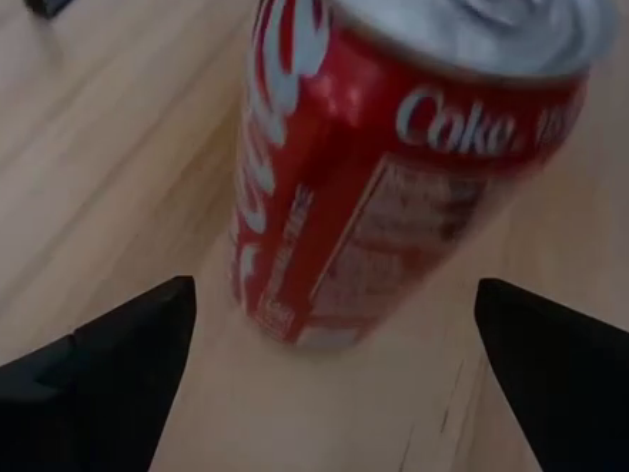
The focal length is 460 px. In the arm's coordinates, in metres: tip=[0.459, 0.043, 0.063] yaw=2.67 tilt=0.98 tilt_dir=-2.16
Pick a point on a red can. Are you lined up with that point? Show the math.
Red can: at (420, 59)
Where the gripper would land, going straight down: (341, 301)
Error right in the picture ≈ -0.003 m
Error up in the picture ≈ 0.010 m
Picture right, in the arm's axes = (cos(yaw), sin(yaw)) = (cos(2.67), sin(2.67)) = (-0.891, 0.454)
Picture up, in the arm's axes = (-sin(yaw), cos(yaw)) = (-0.454, -0.891)
Move = error right * picture right + error up * picture up = -0.003 * (-0.891, 0.454) + 0.010 * (-0.454, -0.891) = (-0.002, -0.010) m
Target = tip + move = (0.459, 0.043) + (-0.002, -0.010) = (0.457, 0.033) m
Length of the move = sqrt((-0.002)^2 + (-0.010)^2) = 0.010 m
Lined up (within 0.02 m)? 0.010 < 0.02, so yes
